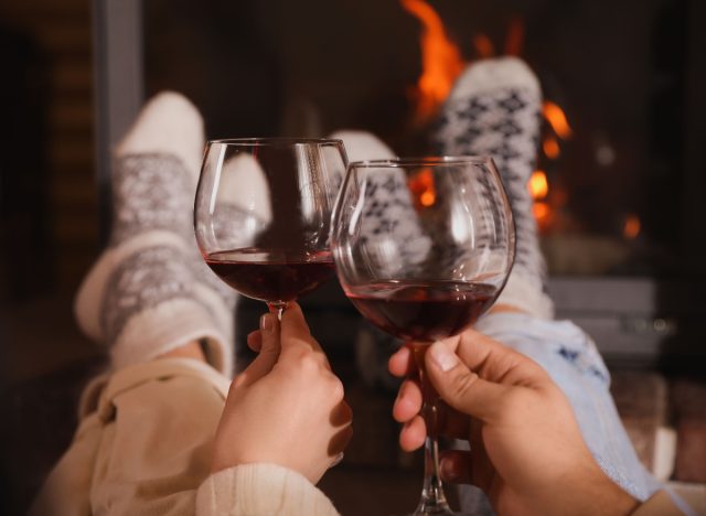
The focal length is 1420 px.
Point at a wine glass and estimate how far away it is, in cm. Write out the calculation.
Position in the image: (269, 213)
Opposite edges: (260, 299), (276, 138)
Size in the image = √((276 − 260)² + (299 − 138)²) = 162 px
Actual size ≈ 10.4 cm
Distance = focal length × actual size / size in the image = 1420 × 10.4 / 162 = 91.2 cm
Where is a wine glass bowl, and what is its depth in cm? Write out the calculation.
Position in the image: (424, 243)
Opposite edges: (402, 337), (446, 157)
Size in the image = √((446 − 402)² + (337 − 157)²) = 185 px
Actual size ≈ 10.9 cm
Distance = focal length × actual size / size in the image = 1420 × 10.9 / 185 = 83.7 cm
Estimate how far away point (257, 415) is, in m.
0.84
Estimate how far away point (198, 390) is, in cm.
103.5
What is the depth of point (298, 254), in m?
0.93
